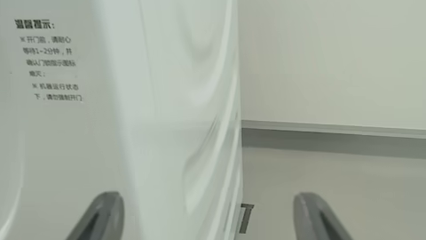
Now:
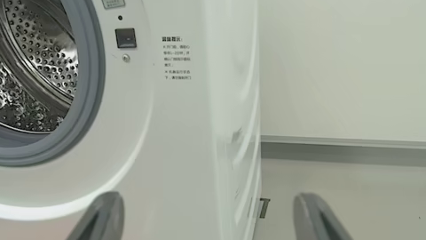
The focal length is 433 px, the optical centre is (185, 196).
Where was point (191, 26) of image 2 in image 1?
[67, 2]
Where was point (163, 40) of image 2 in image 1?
[19, 27]
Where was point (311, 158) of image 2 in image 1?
[306, 147]
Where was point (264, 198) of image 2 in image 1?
[247, 204]
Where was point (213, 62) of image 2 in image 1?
[123, 66]
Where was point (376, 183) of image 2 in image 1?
[385, 183]
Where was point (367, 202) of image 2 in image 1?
[374, 210]
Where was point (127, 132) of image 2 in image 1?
out of view
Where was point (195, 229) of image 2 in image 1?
out of view
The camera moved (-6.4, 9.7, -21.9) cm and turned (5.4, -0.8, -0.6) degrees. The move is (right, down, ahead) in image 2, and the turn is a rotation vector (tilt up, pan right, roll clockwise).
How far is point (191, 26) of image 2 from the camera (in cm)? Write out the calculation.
Match in image 1: (67, 2)
Lens distortion: small
With the camera's turn undone = (67, 2) rotated by (-5.4, 0.8, 0.6) degrees = (79, 49)
Shift in x = 79 - 191 = -112 px
Pixels from centre = 79 - 185 = -106 px
Depth = (focal length * move right - pixels from centre * move ahead) / shift = (433 * (-6.4) - (-106) * (-21.9)) / (-112) = (-2771.2 - 2321.4) / (-112) = -5092.6 / (-112) = 45.5 cm
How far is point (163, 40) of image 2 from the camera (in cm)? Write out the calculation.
Match in image 1: (19, 27)
Lens distortion: small
With the camera's turn undone = (19, 27) rotated by (-5.4, 0.8, 0.6) degrees = (32, 72)
Shift in x = 32 - 163 = -131 px
Pixels from centre = 32 - 185 = -153 px
Depth = (focal length * move right - pixels from centre * move ahead) / shift = (433 * (-6.4) - (-153) * (-21.9)) / (-131) = (-2771.2 - 3350.7) / (-131) = -6121.9 / (-131) = 46.7 cm
